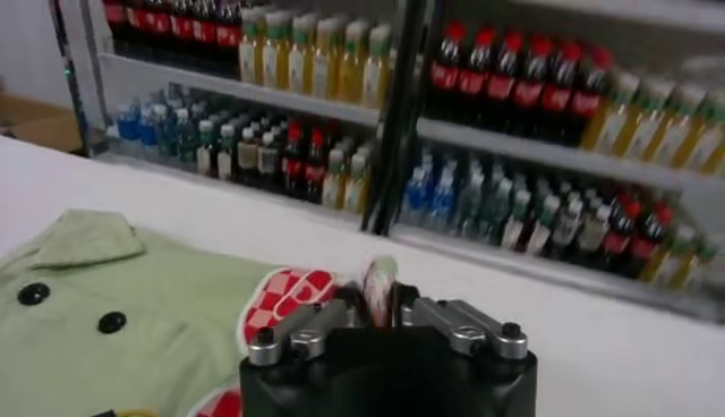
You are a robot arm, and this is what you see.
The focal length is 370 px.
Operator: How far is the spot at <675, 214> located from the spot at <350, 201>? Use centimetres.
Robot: around 92.6 centimetres
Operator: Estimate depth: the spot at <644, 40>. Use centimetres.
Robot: around 110.1 centimetres
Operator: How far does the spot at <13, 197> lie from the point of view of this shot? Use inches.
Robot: around 13.1 inches
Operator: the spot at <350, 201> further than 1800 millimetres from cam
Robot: no
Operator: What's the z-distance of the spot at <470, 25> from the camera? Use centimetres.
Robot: around 114.4 centimetres
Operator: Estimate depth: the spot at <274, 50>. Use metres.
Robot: around 1.034 metres
